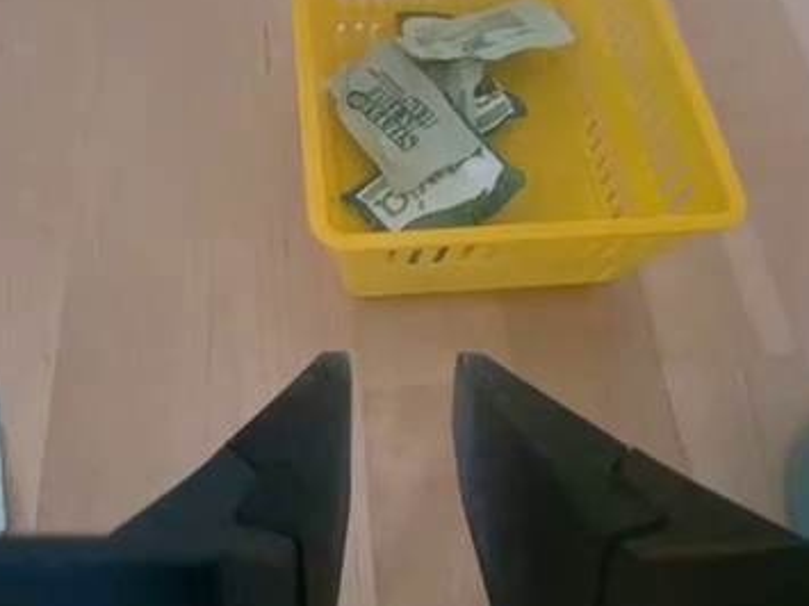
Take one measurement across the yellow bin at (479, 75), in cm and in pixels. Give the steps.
True size ≈ 11.3 cm
Edges: (300, 88), (689, 62)
Apparent size = √((689 − 300)² + (88 − 62)²) = 390 px
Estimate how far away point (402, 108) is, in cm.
25.3
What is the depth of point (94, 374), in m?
0.222
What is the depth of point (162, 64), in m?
0.282
